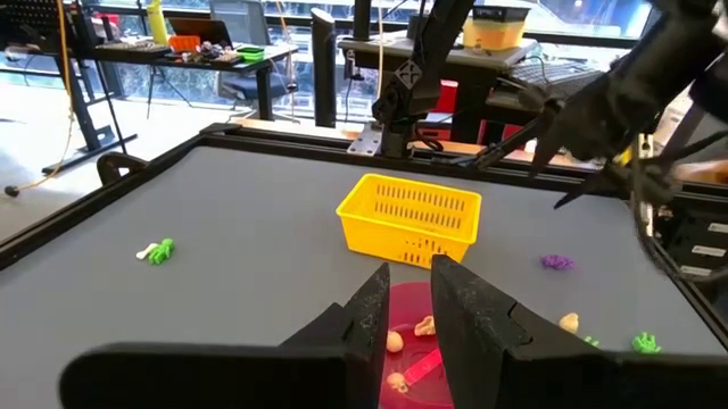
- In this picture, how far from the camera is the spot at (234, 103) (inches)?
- Looks like 129.3 inches.
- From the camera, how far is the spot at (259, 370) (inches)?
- Looks like 1.4 inches.
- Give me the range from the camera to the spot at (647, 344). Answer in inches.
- Estimated at 12.9 inches.
